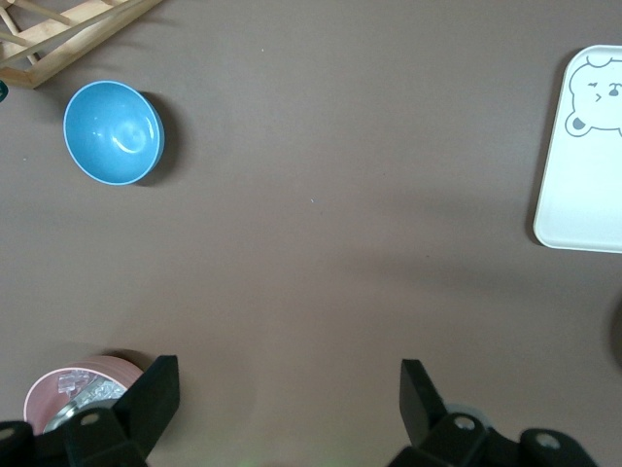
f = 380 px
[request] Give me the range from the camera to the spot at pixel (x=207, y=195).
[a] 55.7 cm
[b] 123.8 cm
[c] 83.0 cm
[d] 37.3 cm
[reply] [a]
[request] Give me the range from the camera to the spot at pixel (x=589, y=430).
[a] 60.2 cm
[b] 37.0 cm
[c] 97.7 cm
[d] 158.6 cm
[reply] [a]
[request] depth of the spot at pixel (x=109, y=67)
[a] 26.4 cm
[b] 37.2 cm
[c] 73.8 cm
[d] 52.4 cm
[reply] [d]
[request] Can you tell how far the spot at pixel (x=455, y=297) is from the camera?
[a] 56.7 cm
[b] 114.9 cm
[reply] [a]
